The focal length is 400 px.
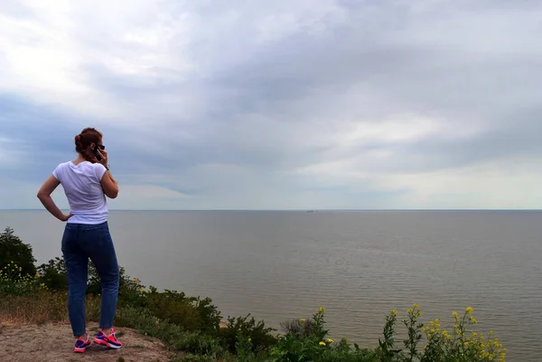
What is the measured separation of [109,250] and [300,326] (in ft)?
23.9

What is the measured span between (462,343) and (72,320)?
5.72 m

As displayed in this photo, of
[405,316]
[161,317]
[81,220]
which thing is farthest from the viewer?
[405,316]

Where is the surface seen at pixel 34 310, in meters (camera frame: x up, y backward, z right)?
(-2.11, -6.46, -3.85)

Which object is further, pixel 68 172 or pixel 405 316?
pixel 405 316

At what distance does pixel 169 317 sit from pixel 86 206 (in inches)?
170

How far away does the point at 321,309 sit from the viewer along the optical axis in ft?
21.6

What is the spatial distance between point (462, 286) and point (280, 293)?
13.7 metres

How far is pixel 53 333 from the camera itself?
5473 millimetres

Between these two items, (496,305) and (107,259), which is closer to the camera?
(107,259)

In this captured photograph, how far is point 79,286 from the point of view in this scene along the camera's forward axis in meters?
4.50

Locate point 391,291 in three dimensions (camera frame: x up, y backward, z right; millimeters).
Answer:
(-7454, -26750, 8124)

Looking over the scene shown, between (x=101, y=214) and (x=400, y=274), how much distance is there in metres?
33.5

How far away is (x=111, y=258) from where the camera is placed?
4457 mm

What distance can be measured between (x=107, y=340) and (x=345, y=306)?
19.6 meters

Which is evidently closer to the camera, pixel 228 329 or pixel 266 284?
pixel 228 329

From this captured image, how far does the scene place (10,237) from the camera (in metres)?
11.4

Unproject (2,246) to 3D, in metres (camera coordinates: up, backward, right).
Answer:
(-1.80, -10.93, -7.40)

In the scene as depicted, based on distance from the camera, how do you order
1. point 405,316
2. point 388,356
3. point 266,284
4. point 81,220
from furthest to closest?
point 266,284 > point 405,316 > point 388,356 > point 81,220

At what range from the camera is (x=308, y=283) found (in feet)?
97.7

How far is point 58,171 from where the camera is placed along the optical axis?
4332 mm

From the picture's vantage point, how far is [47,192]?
4383 mm

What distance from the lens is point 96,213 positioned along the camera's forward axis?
4.34 metres
